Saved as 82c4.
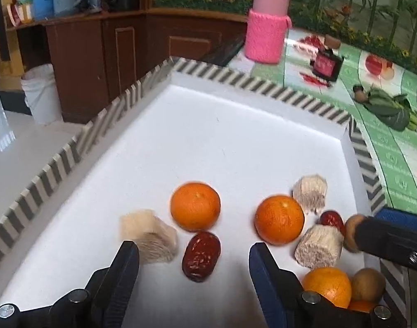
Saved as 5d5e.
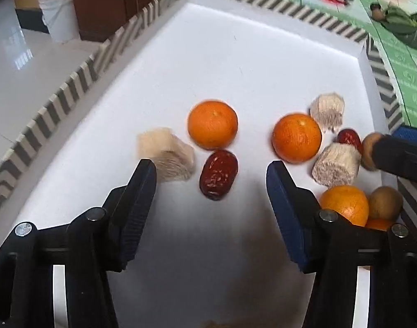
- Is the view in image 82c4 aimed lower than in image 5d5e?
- no
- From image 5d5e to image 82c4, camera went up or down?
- up
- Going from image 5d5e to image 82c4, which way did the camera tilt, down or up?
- up
